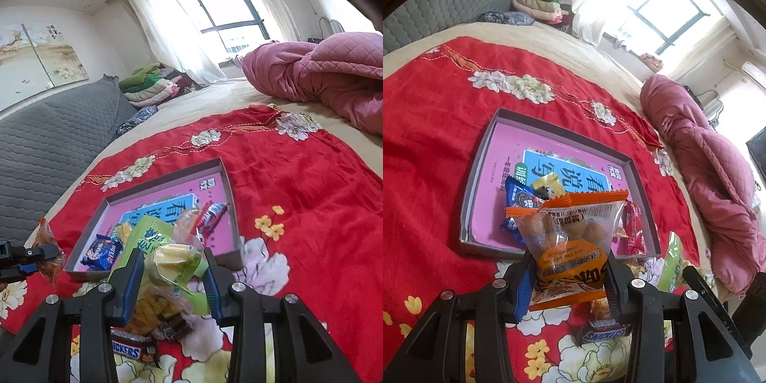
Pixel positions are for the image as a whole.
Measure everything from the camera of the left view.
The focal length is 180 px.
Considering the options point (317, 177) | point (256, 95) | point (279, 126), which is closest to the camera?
point (317, 177)

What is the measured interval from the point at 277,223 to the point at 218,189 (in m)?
0.13

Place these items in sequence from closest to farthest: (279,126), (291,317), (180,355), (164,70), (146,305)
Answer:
(291,317), (180,355), (146,305), (279,126), (164,70)

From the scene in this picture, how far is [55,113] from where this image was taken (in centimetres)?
82.1

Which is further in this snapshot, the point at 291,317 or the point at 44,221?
the point at 44,221

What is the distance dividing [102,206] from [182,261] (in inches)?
14.22

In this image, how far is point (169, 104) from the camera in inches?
58.44

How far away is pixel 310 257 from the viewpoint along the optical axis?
0.502 feet

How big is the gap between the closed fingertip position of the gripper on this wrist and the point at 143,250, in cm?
2.4

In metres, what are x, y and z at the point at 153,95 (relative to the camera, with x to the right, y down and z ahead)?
(-0.373, -1.023, 1.701)

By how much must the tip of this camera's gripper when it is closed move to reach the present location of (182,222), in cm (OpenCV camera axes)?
(-0.1, -0.3, 12.9)

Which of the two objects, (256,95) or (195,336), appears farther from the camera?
(256,95)

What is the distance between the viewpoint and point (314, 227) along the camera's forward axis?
18.3 centimetres

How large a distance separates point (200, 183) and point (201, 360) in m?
0.30

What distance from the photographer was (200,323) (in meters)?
0.15

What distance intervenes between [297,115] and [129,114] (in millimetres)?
1570

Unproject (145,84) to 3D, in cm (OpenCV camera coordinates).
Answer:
(-45.7, -114.9, 164.0)

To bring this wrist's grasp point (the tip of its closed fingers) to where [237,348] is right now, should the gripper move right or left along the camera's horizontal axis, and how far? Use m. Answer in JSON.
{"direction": "right", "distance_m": 0.030}

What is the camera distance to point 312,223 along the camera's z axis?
0.19 meters

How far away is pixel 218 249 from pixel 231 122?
434 millimetres

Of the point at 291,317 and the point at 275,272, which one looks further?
the point at 275,272

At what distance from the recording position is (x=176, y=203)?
0.34m

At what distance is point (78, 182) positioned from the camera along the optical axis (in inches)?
30.16

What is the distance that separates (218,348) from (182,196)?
271mm

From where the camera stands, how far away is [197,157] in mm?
441

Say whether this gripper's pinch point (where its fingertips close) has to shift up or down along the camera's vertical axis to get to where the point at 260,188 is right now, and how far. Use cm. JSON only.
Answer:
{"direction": "up", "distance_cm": 5.3}

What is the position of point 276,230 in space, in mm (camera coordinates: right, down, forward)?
(110, 47, 211)
